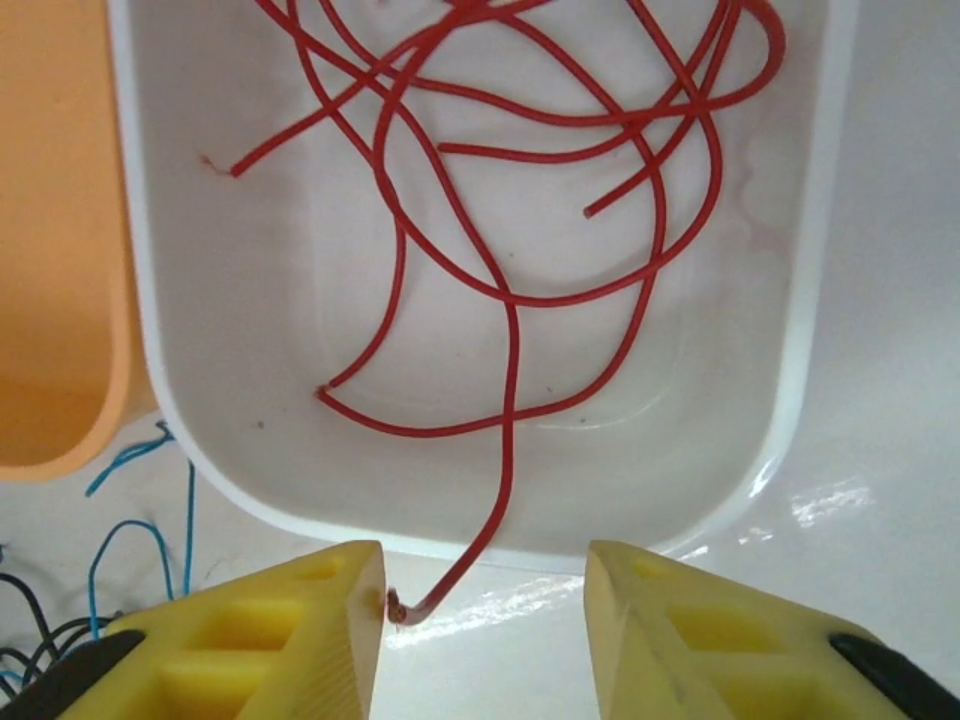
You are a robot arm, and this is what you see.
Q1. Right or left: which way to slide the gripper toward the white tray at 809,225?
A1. right

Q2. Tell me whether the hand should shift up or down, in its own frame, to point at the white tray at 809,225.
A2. up

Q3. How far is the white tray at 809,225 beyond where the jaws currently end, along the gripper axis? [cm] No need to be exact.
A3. 5

